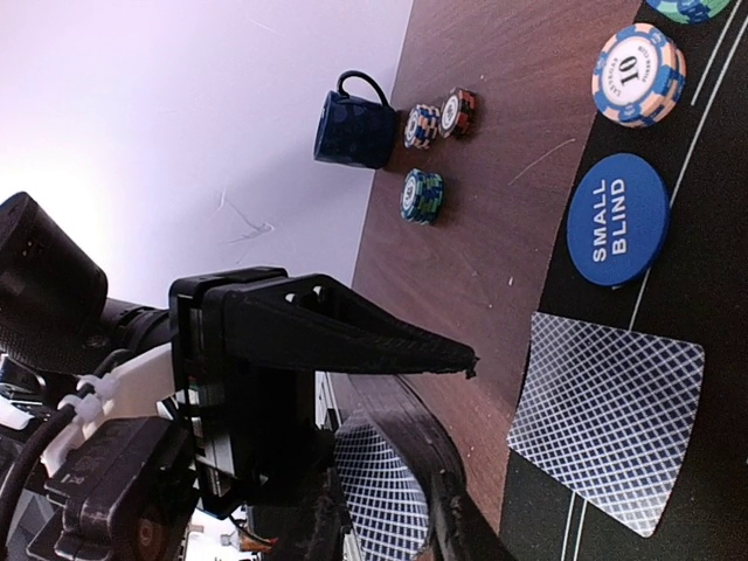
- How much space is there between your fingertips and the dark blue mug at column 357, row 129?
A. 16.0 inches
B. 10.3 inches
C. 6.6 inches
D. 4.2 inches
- A
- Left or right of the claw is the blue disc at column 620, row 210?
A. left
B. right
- B
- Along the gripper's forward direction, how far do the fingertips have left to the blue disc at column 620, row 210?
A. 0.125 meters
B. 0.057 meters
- B
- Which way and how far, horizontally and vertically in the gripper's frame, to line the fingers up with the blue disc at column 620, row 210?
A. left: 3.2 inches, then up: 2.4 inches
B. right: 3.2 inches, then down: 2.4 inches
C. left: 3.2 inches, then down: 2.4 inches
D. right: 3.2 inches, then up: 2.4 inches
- D
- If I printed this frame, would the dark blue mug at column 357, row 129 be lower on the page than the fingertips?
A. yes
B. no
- B
